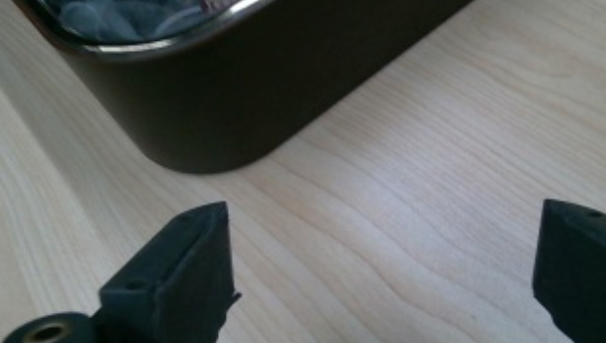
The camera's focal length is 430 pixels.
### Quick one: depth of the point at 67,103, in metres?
~0.224 metres

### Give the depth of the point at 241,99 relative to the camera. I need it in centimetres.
~15.8 centimetres

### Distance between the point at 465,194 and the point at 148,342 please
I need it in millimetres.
~130 millimetres

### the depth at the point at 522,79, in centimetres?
~18.6 centimetres

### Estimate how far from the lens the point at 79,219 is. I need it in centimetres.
~18.3 centimetres

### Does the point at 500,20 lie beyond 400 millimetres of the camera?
No

